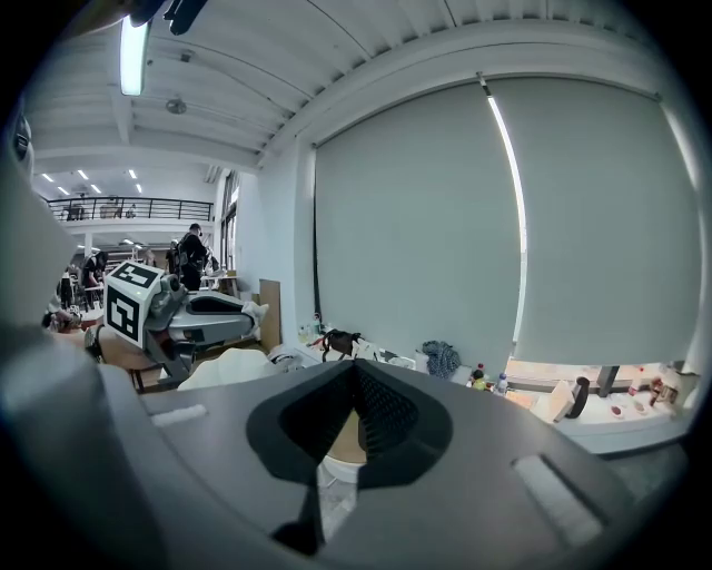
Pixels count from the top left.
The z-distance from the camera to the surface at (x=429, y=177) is 0.991 m.
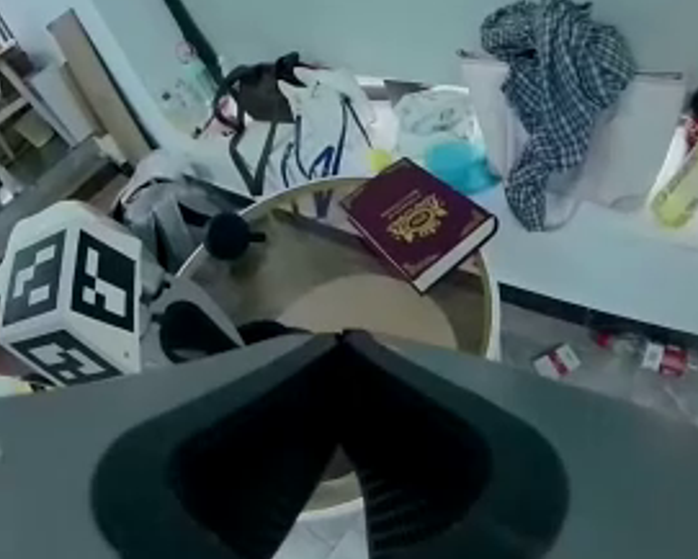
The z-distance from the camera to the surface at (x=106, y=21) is 1.037 m.
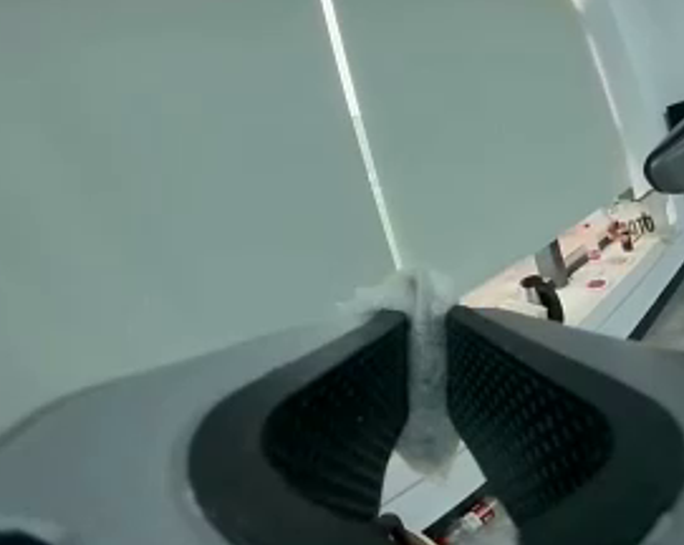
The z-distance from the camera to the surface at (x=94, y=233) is 0.980 m.
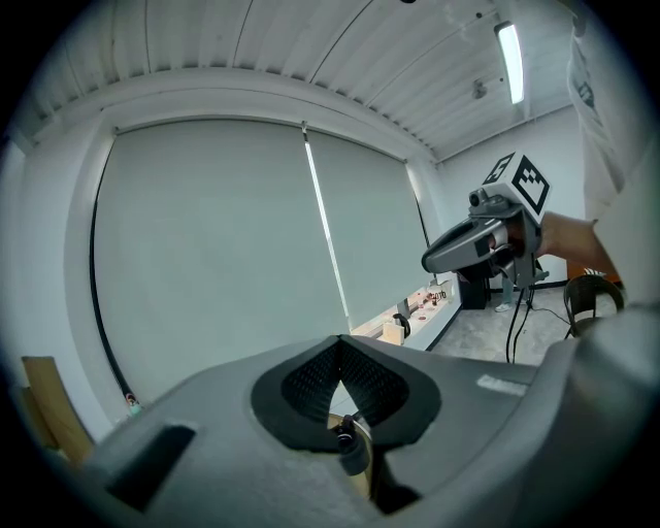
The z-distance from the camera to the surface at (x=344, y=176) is 1.436 m.
